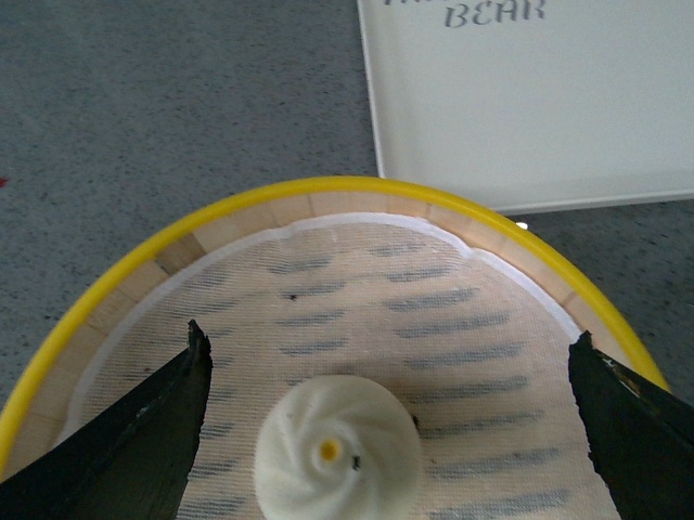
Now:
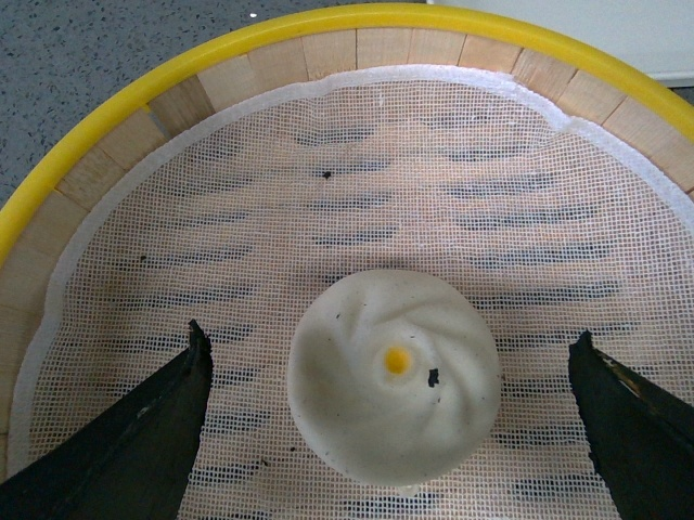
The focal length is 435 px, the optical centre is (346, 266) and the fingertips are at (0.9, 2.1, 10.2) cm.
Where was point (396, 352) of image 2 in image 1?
[329, 444]
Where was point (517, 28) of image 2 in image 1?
[421, 191]
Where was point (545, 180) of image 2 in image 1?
[465, 294]
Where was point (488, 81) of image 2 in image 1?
[411, 223]
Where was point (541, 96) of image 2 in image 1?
[450, 234]
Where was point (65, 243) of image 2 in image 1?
[87, 362]
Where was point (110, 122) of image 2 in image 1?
[125, 271]
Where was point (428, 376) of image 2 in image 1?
[353, 462]
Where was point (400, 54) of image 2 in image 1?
[344, 206]
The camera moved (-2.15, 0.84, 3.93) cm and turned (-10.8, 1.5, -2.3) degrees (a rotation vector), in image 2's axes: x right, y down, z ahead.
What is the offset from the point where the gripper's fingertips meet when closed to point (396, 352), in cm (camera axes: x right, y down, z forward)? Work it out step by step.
In image 1: (329, 444)
Lens distortion: small
Without the rotation = (329, 444) rotated by (10.8, -1.5, 2.3) degrees = (314, 353)
Disparity in x = 314 - 396 = -82 px
Pixels from centre = 314 - 346 = -32 px
Depth = (focal length * move right - pixels from centre * move ahead) / disparity = (435 * (-2.15) - (-32) * 3.93) / (-82) = (-935.25 - (-125.76)) / (-82) = -809.49 / (-82) = 9.9 cm
Right of the camera = (x - centre x) * depth / focal length = (396 - 346) * 9.9 / 435 = 1.1 cm
Down from the camera = (y - centre y) * depth / focal length = (352 - 266) * 9.9 / 435 = 2.0 cm
From the fingertips = (right, down, depth) - fingertips = (1.1, 2.0, 9.9) - (0.9, 2.1, 10.2) = (0.2, -0.1, -0.3) cm
Between the fingers? yes
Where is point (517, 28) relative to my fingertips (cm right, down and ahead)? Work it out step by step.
In image 1: (421, 191)
Lens distortion: small
Without the rotation = (421, 191) rotated by (10.8, -1.5, 2.3) degrees = (418, 106)
Disparity in x = 418 - 517 = -99 px
Pixels from centre = 418 - 346 = 72 px
Depth = (focal length * move right - pixels from centre * move ahead) / disparity = (435 * (-2.15) - 72 * 3.93) / (-99) = (-935.25 - 282.96) / (-99) = -1218.21 / (-99) = 12.3 cm
Right of the camera = (x - centre x) * depth / focal length = (517 - 346) * 12.3 / 435 = 4.8 cm
Down from the camera = (y - centre y) * depth / focal length = (28 - 266) * 12.3 / 435 = -6.7 cm
From the fingertips = (right, down, depth) - fingertips = (4.8, -6.7, 12.3) - (0.9, 2.1, 10.2) = (3.9, -8.8, 2.1) cm
Between the fingers? no
